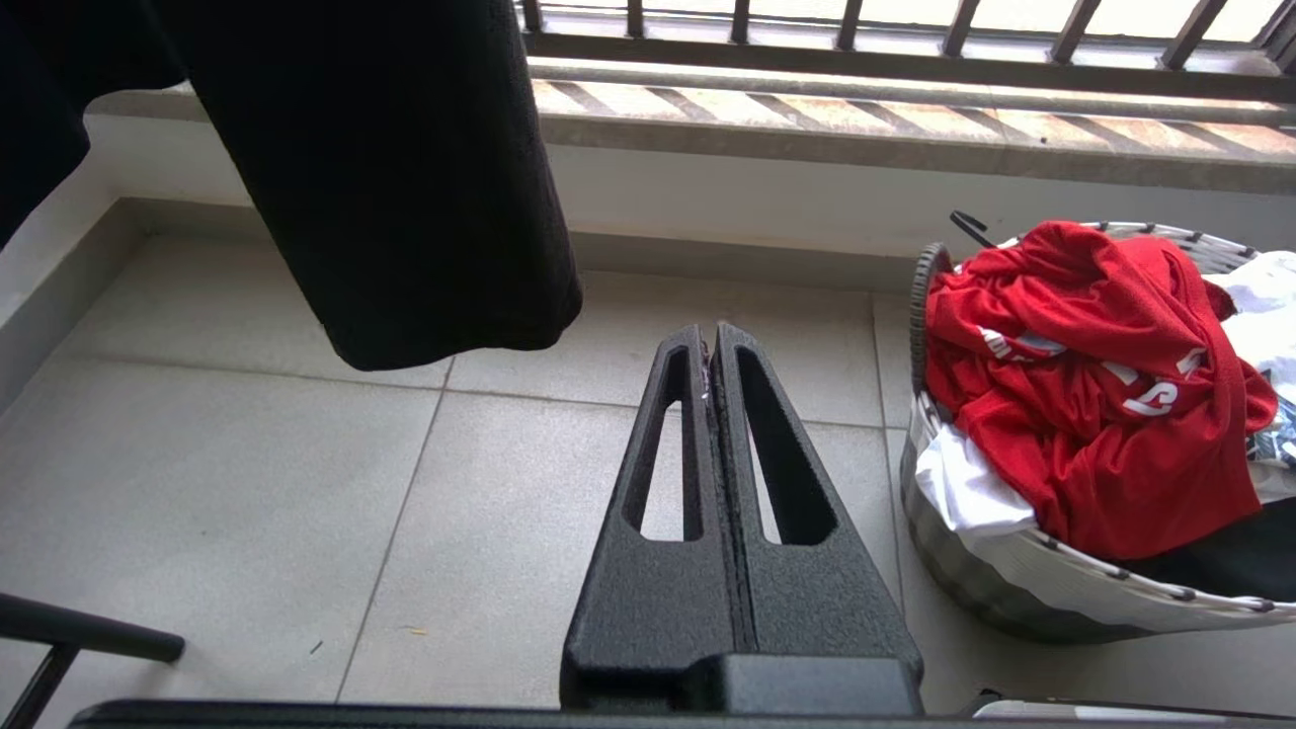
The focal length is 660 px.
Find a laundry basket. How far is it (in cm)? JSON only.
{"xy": [1028, 583], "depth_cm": 51.1}
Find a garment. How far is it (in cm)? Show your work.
Position in the image: (1100, 391)
Endpoints: (1026, 237), (1177, 546)
Size in pixels = √((1177 − 1026)² + (546 − 237)²) = 344 px
Real size ≈ 23.3 cm
Distance from the camera = focal length × real size / size in pixels = 660 × 23.3 / 344 = 44.7 cm
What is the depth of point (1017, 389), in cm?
44.5
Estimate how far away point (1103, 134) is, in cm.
76.3
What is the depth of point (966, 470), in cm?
45.0
